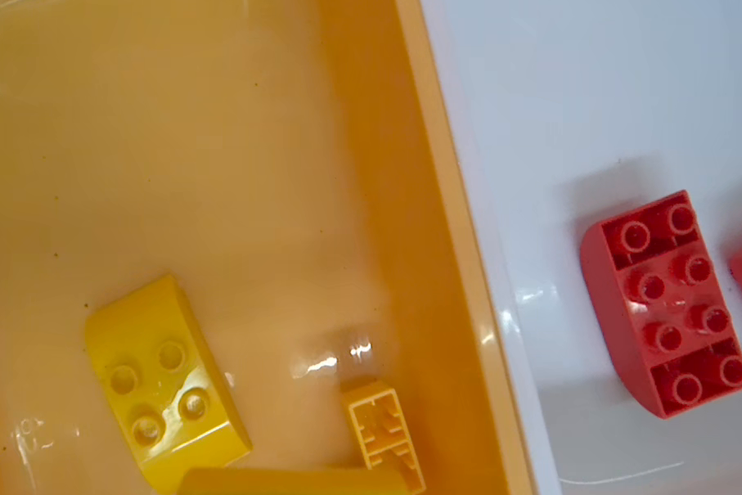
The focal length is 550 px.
Operator: From the camera's view, which side of the rounded yellow brick near (167, 382) faces away from the studded red brick near (663, 306), left or right, so a sideways reach there won't hit the studded red brick near (663, 306)?
Robot: left
Operator: Which way should I push the studded red brick near (663, 306) to get it closer to the rounded yellow brick near (167, 382): left or right, from the camera's view?
Robot: left
Operator: Measuring distance in pixels from the image's bottom edge, which of the rounded yellow brick near (167, 382) or the studded red brick near (663, 306) is closer?
Robot: the rounded yellow brick
